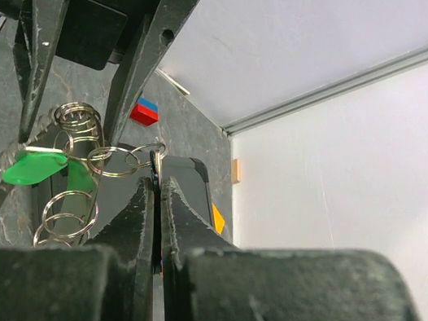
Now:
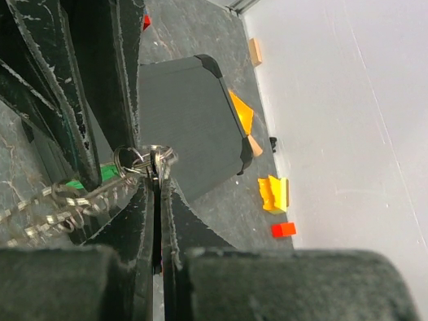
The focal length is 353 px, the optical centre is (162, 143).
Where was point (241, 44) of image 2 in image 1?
[225, 161]
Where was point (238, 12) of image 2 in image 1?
[228, 134]
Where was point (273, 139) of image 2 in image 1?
hidden
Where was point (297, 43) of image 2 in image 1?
[273, 174]
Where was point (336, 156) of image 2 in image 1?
hidden
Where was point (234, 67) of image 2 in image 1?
[216, 178]
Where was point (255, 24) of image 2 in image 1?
[241, 147]
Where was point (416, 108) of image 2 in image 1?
hidden
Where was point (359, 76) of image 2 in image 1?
[320, 216]
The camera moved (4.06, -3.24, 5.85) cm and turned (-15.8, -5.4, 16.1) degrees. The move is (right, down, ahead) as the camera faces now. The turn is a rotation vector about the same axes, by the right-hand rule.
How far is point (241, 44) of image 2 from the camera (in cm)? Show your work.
Same point in image 1: (225, 161)
Lens distortion: small
Without the rotation = (225, 161) rotated by (15.8, 5.4, -16.1) degrees = (251, 38)
Parallax in x = 251 - 241 = 10 px
Pixels from centre = 251 - 162 = 89 px
Depth = (focal length * move right - pixels from centre * move ahead) / parallax = (353 * 4.06 - 89 * 5.85) / 10 = (1433.18 - 520.65) / 10 = 912.53 / 10 = 91.3 cm
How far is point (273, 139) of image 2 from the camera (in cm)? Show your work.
Same point in image 1: hidden, so can't triangulate
Estimated depth ≈ 85.6 cm
